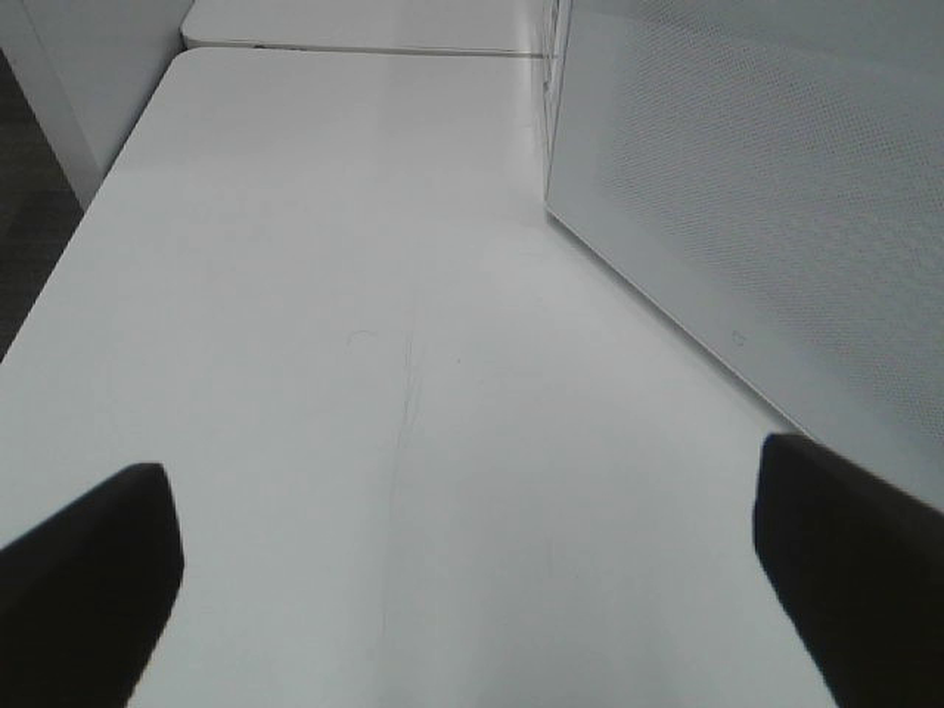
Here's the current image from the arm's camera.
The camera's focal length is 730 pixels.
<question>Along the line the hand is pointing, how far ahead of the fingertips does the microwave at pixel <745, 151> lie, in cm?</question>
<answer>Approx. 26.8 cm.</answer>
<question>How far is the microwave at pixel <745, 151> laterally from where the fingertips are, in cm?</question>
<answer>Close to 14.2 cm to the right.</answer>
